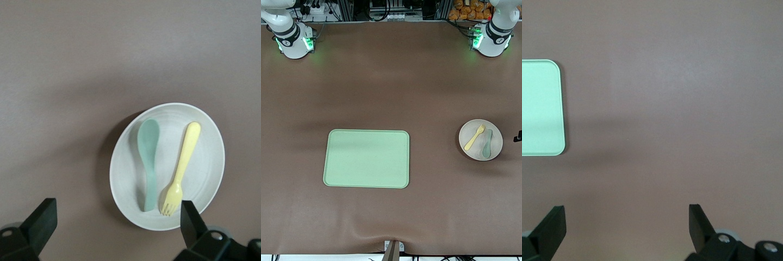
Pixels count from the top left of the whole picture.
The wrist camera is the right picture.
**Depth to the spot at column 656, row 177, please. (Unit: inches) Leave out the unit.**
25

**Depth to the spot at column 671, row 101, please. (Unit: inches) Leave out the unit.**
23

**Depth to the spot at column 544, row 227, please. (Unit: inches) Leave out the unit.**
5

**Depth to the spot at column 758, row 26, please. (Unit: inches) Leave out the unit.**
22

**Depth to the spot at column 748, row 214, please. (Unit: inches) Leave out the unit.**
26

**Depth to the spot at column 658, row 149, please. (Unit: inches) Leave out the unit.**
24

